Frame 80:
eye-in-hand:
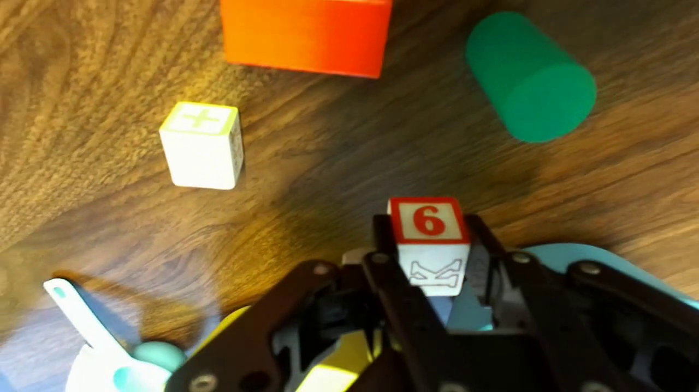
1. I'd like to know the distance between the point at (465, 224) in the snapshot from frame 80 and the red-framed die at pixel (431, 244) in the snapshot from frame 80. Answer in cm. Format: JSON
{"value_cm": 1.8}
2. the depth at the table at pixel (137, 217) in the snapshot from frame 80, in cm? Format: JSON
{"value_cm": 24.8}
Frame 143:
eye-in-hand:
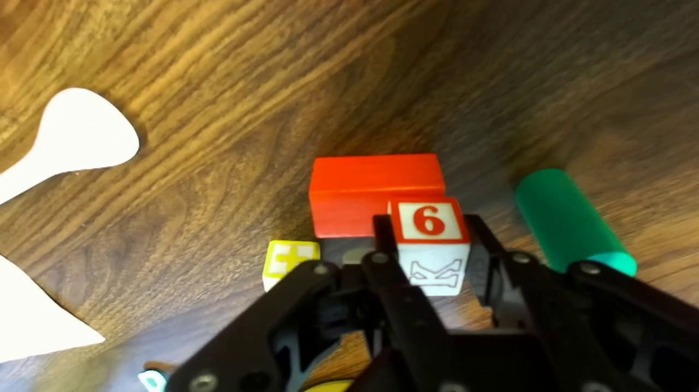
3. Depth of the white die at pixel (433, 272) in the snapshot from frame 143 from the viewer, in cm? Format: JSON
{"value_cm": 15.6}
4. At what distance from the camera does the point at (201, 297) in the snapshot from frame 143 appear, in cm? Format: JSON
{"value_cm": 26.8}
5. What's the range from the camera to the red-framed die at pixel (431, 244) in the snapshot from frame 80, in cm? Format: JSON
{"value_cm": 15.2}
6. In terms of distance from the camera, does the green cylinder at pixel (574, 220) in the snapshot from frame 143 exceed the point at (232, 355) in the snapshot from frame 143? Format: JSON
{"value": true}
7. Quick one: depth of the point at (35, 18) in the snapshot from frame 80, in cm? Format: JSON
{"value_cm": 17.1}
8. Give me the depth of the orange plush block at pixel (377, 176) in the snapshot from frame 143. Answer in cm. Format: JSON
{"value_cm": 17.8}
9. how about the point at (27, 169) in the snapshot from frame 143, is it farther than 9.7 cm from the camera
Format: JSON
{"value": true}
